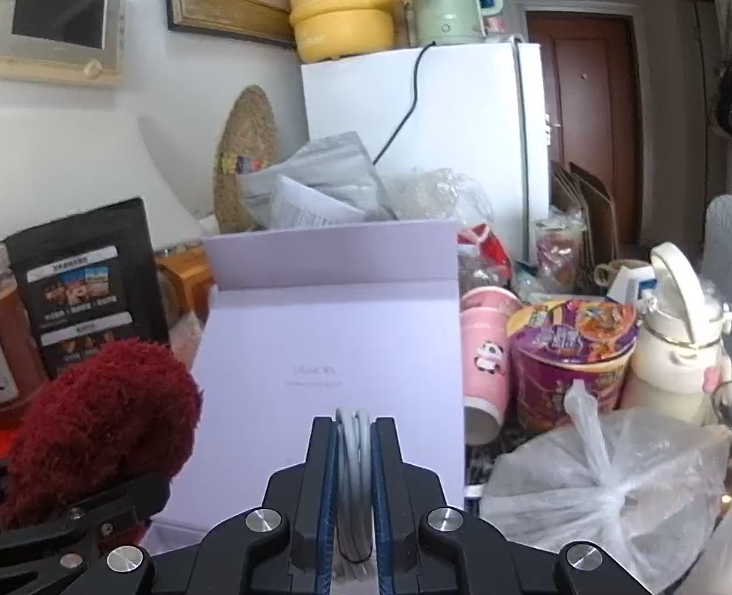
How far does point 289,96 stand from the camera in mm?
1004

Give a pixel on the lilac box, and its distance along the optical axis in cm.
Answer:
(334,323), 36.8 cm

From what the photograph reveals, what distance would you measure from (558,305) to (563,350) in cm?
9.7

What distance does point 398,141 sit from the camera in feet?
2.901

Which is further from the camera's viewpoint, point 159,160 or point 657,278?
point 159,160

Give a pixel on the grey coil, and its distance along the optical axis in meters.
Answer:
[353, 471], 0.107 meters

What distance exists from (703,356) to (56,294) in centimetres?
54.8

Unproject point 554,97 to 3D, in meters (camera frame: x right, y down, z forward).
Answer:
(1.529, -1.620, 3.189)

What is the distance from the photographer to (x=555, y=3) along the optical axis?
2.794m

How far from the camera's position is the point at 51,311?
30.6 cm

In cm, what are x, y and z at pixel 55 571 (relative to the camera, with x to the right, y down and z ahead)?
(-8.4, 7.4, 8.5)

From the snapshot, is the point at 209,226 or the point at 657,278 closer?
the point at 657,278

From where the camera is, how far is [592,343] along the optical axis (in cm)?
36.6

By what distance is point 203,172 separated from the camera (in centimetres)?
72.4

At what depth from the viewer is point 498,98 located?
0.810m

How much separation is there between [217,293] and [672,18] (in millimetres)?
3351

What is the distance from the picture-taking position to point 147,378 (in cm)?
15.3

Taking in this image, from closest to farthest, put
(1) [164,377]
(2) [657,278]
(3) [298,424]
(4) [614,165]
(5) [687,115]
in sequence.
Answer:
(1) [164,377] < (3) [298,424] < (2) [657,278] < (5) [687,115] < (4) [614,165]

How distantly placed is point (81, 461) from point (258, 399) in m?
0.208
